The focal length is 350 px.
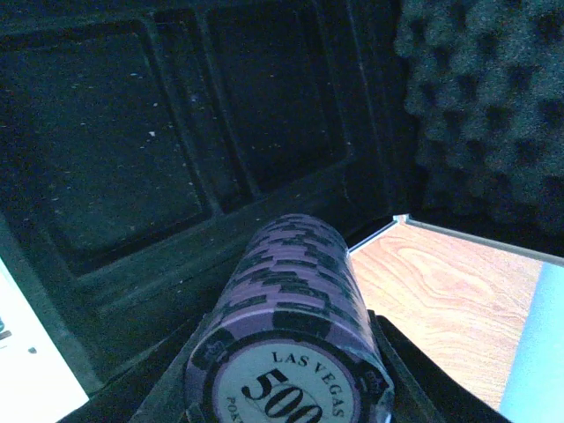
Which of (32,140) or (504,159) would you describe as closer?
(32,140)

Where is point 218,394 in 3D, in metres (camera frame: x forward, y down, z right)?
(0.069, 0.037, -0.013)

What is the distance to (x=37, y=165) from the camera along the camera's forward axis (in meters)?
0.139

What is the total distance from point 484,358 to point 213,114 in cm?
41.2

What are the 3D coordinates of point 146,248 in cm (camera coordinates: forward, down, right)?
(16.0, 1.8, -6.3)

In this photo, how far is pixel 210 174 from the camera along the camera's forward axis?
180 mm

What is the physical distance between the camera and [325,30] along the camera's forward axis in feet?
0.646

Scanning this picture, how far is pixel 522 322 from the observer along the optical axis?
441 mm

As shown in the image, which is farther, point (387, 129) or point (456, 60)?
point (387, 129)

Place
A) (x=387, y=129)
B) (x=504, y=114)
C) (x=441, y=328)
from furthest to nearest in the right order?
(x=441, y=328) > (x=387, y=129) > (x=504, y=114)

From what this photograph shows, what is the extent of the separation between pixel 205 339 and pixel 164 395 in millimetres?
12

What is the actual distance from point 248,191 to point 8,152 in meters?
0.105

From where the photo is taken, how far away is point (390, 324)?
0.269 feet

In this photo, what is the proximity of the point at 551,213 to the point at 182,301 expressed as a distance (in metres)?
0.179

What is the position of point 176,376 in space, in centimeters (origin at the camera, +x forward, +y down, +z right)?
(6.7, 3.2, -2.1)

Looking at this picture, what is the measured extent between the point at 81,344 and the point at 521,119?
21.5 cm

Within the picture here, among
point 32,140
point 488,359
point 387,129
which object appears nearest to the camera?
point 32,140

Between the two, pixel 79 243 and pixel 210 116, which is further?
pixel 210 116

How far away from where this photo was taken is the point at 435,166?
208 mm

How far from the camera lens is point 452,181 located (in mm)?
202

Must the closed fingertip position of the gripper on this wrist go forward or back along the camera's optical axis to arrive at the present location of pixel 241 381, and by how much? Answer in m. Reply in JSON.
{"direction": "back", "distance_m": 0.028}

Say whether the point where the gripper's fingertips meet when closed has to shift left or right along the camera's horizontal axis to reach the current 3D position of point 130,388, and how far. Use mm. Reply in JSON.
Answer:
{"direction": "left", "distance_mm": 26}

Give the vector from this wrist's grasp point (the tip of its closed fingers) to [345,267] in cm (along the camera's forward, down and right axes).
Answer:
(0.7, -1.7, 1.8)

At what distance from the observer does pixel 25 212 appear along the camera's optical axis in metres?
0.134

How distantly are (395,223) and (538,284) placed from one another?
358 mm

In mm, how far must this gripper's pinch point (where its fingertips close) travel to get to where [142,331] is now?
93

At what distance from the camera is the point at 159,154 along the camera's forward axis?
0.548ft
